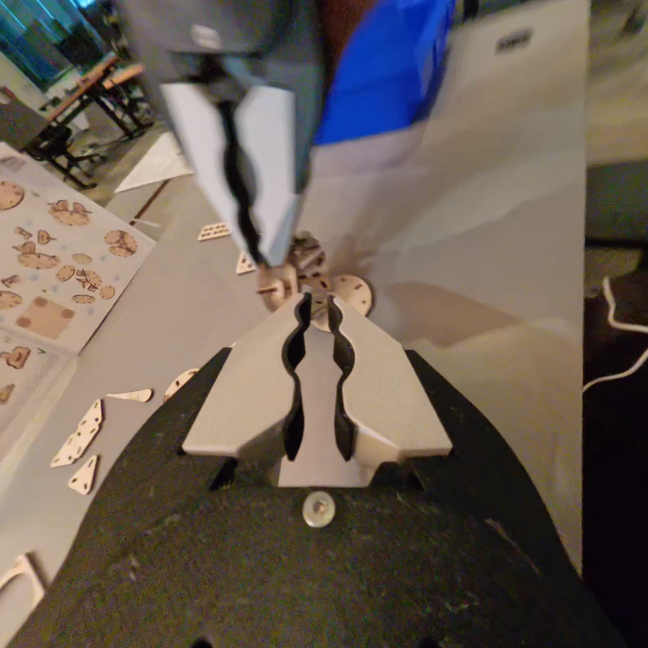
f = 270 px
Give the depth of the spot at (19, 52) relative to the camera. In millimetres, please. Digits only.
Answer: 3554
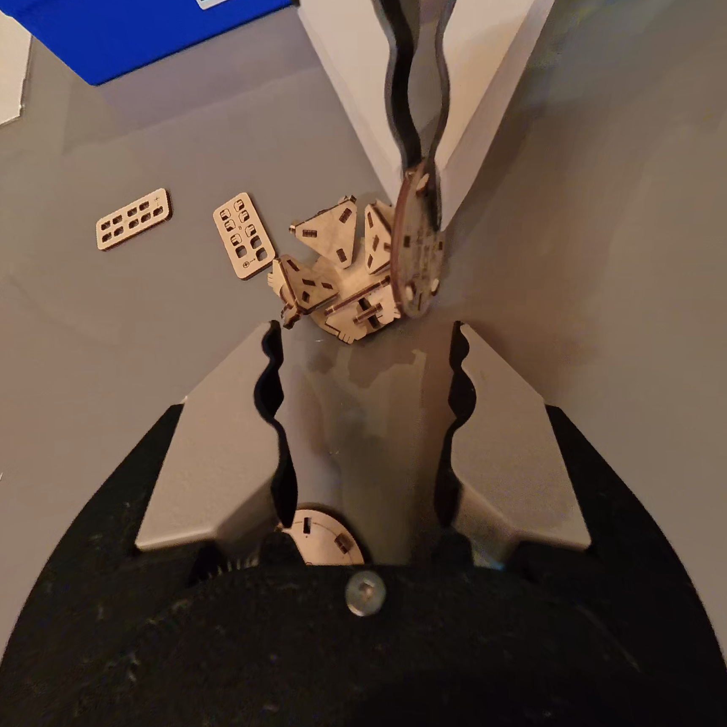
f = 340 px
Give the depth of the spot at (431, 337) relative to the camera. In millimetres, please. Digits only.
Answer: 154
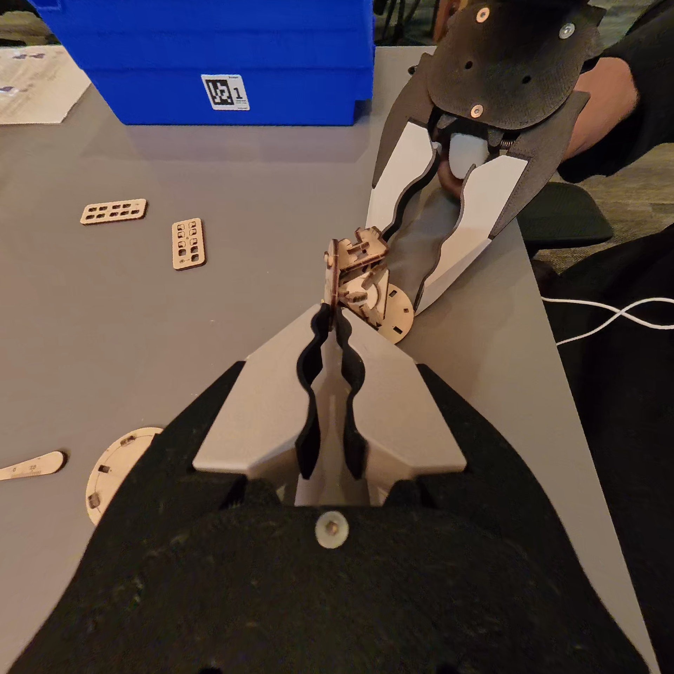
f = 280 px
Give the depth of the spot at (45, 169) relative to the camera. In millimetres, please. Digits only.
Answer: 288
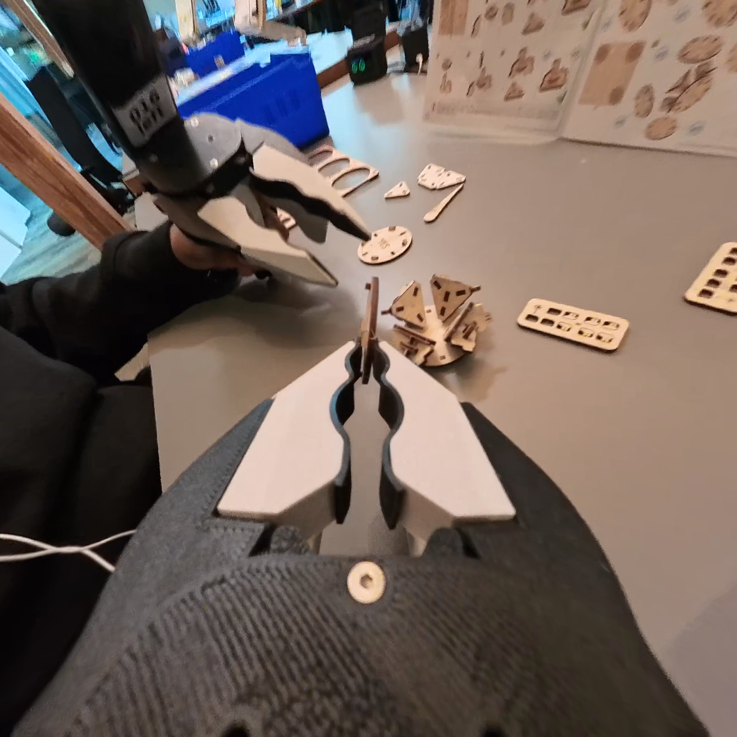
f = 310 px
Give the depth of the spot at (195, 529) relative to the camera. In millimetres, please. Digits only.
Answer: 61
